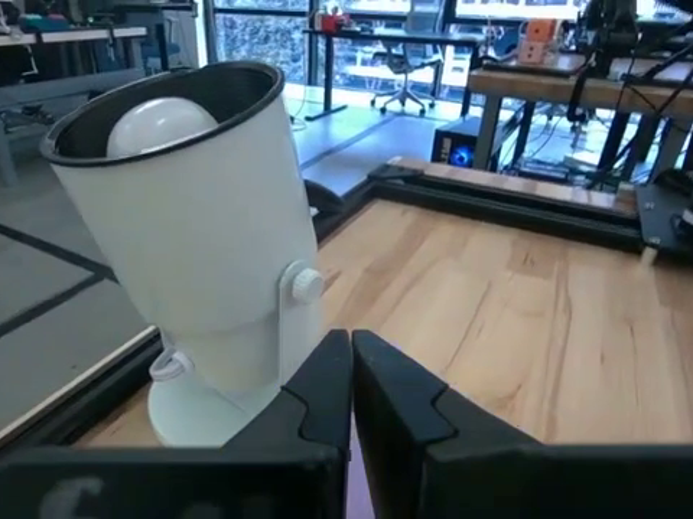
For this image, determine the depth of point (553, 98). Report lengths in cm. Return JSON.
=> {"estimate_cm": 159.9}
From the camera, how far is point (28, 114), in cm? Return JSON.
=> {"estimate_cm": 320.6}
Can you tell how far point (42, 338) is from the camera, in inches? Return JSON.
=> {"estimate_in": 61.0}
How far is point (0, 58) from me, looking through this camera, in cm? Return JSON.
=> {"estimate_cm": 270.6}
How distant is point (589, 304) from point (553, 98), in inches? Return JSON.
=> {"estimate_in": 54.6}
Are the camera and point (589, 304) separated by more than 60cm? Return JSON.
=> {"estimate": false}
